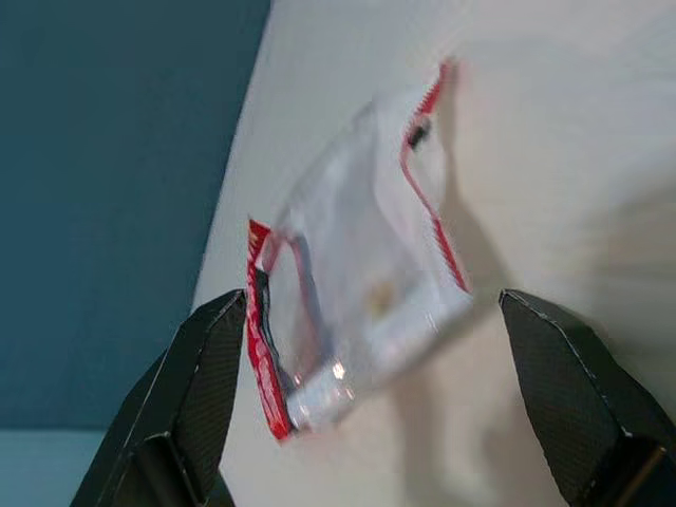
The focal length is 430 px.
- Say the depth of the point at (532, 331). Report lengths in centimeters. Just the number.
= 9.3
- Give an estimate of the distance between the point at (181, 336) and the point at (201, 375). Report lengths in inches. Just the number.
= 0.4
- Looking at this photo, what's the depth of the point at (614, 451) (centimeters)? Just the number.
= 6.6
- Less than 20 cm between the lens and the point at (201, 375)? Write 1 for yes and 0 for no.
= 1
